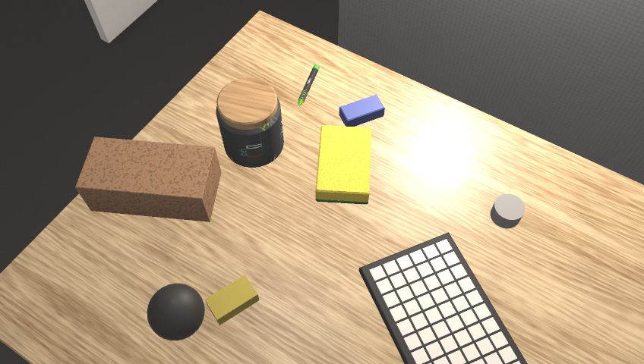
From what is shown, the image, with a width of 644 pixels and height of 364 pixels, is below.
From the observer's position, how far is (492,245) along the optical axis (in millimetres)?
790

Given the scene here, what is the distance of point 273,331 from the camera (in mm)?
730

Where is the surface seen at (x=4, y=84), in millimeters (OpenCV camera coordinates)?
(-1126, -346, 2113)

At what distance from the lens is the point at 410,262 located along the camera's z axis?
759 mm

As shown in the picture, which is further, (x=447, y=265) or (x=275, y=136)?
(x=275, y=136)

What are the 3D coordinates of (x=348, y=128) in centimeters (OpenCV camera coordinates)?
(3.8, -7.7, 85.5)

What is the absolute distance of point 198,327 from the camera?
2.301 ft

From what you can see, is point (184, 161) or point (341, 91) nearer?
point (184, 161)

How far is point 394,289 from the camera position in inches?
29.26

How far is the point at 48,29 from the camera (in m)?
2.258

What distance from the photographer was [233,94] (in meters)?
0.793

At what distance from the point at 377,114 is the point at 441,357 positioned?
36.7cm

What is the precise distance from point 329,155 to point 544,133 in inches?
25.74

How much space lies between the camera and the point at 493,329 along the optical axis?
713 millimetres

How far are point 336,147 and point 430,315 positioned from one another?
264mm

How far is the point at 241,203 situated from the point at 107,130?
1.345 meters

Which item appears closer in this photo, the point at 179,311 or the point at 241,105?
the point at 179,311
